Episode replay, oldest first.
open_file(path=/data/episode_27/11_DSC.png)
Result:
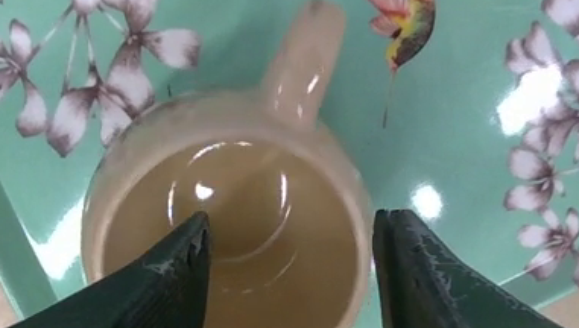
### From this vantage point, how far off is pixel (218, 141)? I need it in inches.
Approximately 7.9 inches.

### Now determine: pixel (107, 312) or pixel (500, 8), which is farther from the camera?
Pixel (500, 8).

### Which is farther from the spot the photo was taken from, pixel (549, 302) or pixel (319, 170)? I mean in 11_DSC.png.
Pixel (549, 302).

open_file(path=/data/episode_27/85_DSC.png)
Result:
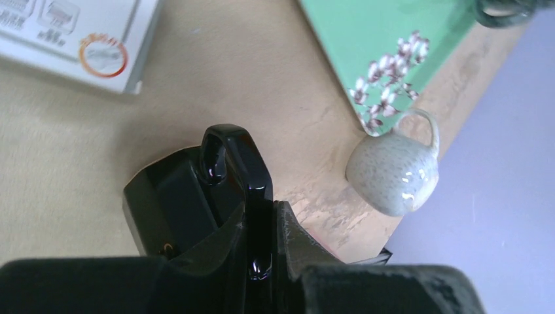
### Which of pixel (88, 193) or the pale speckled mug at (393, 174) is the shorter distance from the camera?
Pixel (88, 193).

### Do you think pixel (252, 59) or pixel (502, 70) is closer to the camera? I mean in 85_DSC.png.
Pixel (252, 59).

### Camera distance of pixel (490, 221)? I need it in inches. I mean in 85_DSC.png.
Approximately 21.9 inches.

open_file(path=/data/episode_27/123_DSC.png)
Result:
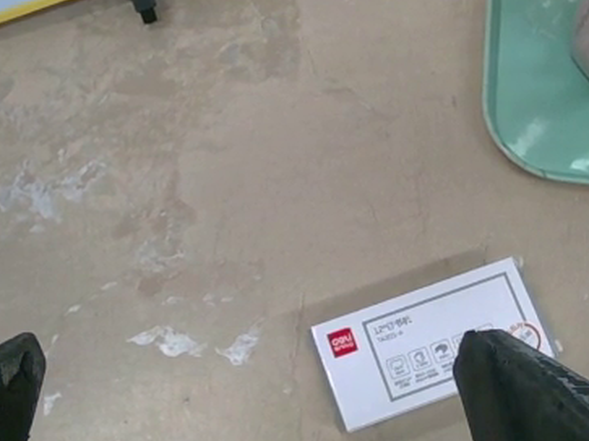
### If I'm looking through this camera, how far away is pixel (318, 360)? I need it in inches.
Approximately 14.9 inches.

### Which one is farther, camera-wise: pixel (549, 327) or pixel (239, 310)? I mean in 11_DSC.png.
Pixel (239, 310).

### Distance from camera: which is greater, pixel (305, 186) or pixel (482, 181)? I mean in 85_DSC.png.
Pixel (482, 181).

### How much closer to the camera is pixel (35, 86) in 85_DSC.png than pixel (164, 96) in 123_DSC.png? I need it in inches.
11.4 inches.

